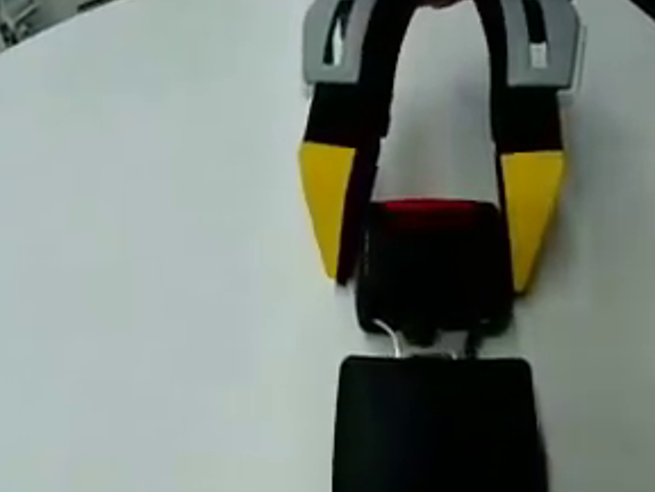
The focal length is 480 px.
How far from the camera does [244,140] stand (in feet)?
0.838

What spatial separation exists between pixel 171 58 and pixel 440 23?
0.216m

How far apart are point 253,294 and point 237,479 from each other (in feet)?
0.231

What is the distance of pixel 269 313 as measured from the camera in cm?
17.5

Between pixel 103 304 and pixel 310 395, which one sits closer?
pixel 310 395

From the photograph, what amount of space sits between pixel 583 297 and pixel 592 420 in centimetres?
4.8

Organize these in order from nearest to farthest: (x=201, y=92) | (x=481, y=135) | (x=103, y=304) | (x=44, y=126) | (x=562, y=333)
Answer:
(x=562, y=333) → (x=103, y=304) → (x=481, y=135) → (x=201, y=92) → (x=44, y=126)

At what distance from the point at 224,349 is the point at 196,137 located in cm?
14.6

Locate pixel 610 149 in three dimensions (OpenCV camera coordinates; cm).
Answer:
(13.8, -5.3, 20.8)

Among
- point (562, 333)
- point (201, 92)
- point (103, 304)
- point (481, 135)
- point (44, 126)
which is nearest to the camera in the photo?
point (562, 333)

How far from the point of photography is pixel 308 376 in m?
0.154

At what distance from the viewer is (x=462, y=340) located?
14.8cm

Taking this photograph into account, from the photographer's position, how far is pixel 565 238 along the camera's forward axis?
0.572ft

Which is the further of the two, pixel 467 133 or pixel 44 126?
pixel 44 126

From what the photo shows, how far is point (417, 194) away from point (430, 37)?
0.566 ft

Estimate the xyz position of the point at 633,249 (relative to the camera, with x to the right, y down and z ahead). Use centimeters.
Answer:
(12.1, -0.2, 16.5)

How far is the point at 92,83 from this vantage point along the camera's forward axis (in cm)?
38.0

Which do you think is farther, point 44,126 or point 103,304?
point 44,126

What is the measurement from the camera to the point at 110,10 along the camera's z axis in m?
0.585

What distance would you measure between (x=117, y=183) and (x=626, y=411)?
266 mm

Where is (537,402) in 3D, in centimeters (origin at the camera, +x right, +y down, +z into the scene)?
(6.4, 4.8, 13.3)

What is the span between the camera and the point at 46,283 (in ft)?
0.699

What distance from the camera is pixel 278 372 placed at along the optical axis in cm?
15.7
